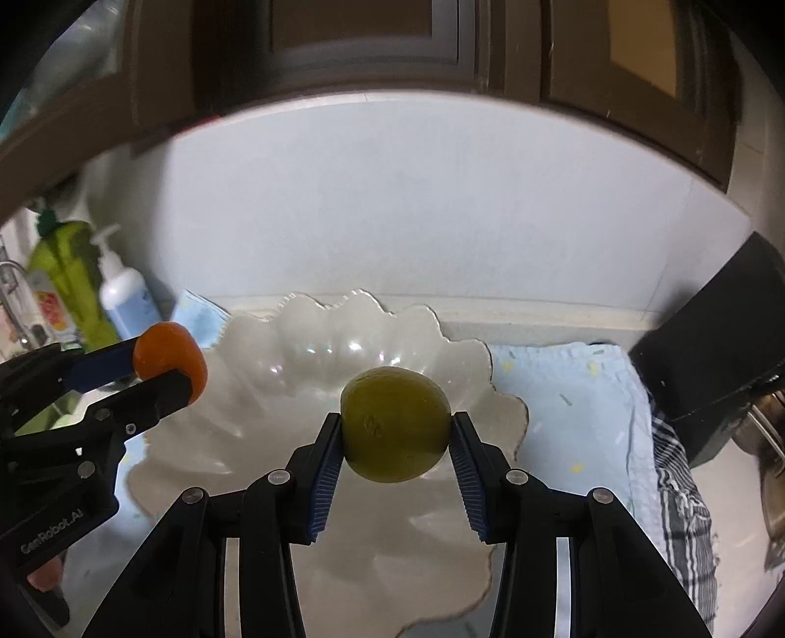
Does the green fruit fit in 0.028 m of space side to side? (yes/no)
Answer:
No.
